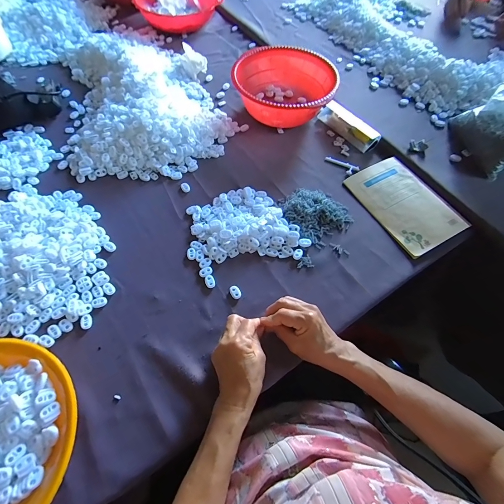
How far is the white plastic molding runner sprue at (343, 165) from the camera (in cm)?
61.0
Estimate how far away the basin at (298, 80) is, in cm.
67.1
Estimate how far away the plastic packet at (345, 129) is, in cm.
65.3
